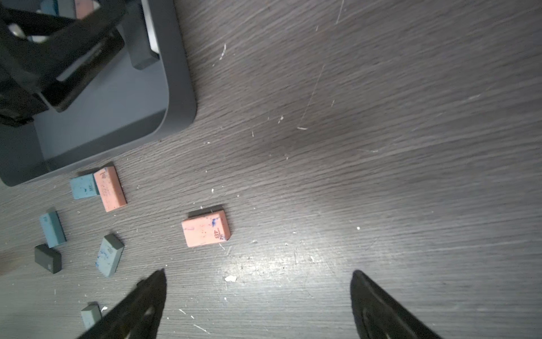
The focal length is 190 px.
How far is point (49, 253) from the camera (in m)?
0.284
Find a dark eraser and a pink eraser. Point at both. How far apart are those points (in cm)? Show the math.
Dark eraser: at (48, 257), depth: about 28.1 cm
Pink eraser: at (106, 178), depth: about 21.7 cm
Difference in the image plane: about 18.0 cm
Depth difference = 28.1 - 21.7 = 6.4 cm
Straight-line distance = sqrt(difference in the image plane^2 + depth difference^2) = sqrt(18.0^2 + 6.4^2) = 19.1 cm
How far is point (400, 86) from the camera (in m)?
0.122
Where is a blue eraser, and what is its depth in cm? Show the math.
Position in the image: (49, 221)
Edges: (47, 213), (57, 245)
Size in pixels = sqrt((57 - 47)^2 + (245 - 213)^2) = 34 px
True size: about 4.6 cm
Distance from the camera = focal length * true size / size in pixels = 190 * 4.6 / 34 = 25.7 cm
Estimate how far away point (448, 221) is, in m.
0.122
